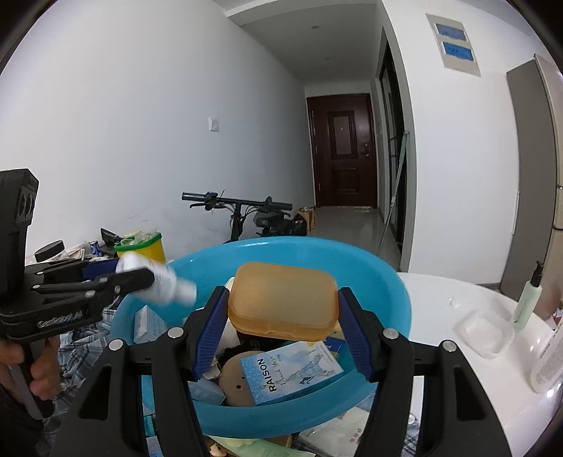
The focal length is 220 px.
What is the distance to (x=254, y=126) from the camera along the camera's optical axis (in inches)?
69.30

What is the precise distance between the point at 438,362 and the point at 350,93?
4.259m

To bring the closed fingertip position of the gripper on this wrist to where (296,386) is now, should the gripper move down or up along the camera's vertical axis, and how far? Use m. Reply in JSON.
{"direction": "down", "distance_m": 0.096}

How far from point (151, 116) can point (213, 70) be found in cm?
69.0

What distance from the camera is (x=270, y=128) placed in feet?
6.825

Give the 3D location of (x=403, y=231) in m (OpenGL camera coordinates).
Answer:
(1.386, 0.045, -2.158)

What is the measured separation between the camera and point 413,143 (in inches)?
43.73

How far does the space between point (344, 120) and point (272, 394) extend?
4.115 meters

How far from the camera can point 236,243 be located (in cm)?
38.8

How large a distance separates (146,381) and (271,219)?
48.40 inches

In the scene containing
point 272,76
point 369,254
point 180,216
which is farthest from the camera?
point 272,76

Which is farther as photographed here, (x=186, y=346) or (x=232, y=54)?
(x=232, y=54)

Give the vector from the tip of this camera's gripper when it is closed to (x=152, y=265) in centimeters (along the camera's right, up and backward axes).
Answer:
(-11.5, 1.0, -3.9)

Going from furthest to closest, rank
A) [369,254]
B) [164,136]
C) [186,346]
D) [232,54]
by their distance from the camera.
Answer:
[232,54] → [164,136] → [369,254] → [186,346]

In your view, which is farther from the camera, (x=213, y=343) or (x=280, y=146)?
(x=280, y=146)

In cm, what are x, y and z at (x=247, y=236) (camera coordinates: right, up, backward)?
(-26.3, -0.5, -175.9)

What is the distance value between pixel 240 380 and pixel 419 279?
376 millimetres

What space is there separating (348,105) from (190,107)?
329.3 cm

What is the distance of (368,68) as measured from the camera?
2.410m

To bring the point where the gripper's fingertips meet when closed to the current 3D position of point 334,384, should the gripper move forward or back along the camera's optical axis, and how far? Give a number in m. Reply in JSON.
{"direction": "back", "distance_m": 0.019}

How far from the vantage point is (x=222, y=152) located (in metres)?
1.369

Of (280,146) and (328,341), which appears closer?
(328,341)

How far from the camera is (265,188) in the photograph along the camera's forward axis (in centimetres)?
204.6

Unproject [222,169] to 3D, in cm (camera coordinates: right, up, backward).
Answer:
(-39.0, 44.6, -138.7)

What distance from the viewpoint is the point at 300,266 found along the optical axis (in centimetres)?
36.1

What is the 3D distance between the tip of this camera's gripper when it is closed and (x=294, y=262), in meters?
0.239

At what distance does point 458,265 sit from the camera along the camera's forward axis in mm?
1161
